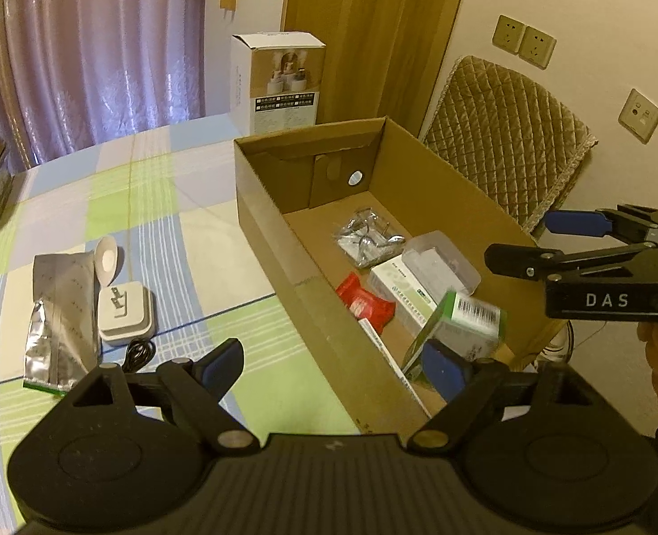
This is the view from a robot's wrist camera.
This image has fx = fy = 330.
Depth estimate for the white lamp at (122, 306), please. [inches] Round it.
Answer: 12 inches
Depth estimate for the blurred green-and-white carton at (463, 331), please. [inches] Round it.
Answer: 9 inches
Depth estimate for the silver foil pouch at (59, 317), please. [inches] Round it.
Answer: 10 inches
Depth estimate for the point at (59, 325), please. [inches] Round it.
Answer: 10 inches
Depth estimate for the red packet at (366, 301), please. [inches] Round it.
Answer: 14 inches
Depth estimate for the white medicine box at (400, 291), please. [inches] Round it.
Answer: 14 inches
